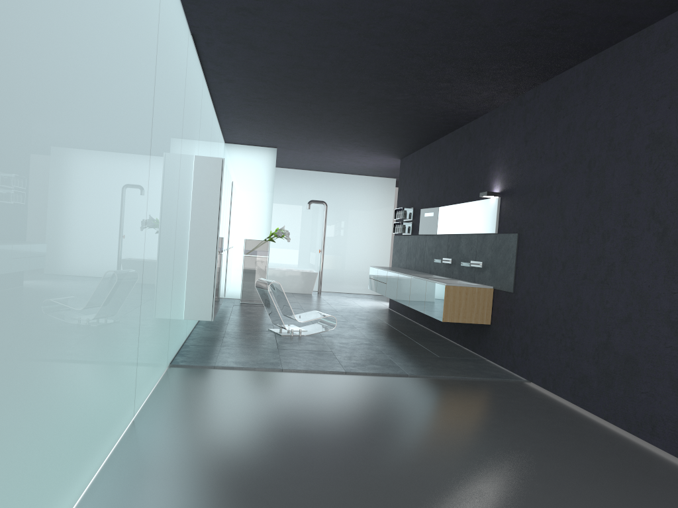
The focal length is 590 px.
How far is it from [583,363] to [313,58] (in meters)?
4.72

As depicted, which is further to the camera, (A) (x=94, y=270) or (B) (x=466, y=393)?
(B) (x=466, y=393)

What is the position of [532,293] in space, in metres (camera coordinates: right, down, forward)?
(2.44, 0.34, 7.42)

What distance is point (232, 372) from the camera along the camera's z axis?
6719 mm

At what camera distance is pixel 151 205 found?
4902 mm

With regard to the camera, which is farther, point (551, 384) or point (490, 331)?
point (490, 331)

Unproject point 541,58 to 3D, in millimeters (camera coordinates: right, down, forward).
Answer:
(2282, -2344, 6601)

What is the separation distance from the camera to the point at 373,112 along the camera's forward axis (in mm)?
9891

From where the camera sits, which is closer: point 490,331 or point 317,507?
point 317,507

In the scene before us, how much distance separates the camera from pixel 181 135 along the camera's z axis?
6471 mm

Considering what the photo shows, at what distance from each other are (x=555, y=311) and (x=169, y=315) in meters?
4.40

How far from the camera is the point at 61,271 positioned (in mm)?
2716

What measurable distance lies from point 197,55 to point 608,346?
230 inches

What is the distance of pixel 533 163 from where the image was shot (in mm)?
7628

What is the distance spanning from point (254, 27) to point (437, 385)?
449 cm

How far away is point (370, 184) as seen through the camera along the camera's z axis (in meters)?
18.6

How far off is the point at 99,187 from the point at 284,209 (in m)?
15.1

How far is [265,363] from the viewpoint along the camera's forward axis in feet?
23.7

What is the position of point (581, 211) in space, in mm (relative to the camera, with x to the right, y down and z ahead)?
(2652, -601, 6433)

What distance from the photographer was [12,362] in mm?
2219

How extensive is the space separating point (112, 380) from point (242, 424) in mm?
1297

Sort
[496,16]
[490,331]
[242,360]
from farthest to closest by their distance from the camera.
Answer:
[490,331], [242,360], [496,16]

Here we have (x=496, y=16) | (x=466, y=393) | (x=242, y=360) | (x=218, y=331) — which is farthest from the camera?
(x=218, y=331)
